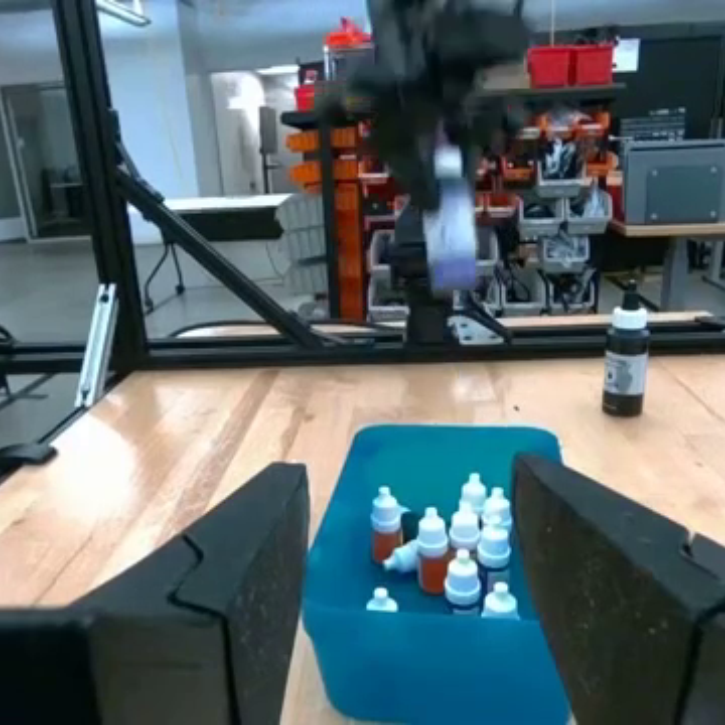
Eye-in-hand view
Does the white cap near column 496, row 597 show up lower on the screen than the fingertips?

yes

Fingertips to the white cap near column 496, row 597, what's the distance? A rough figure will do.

26 cm

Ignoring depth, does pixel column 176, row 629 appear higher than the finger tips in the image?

no

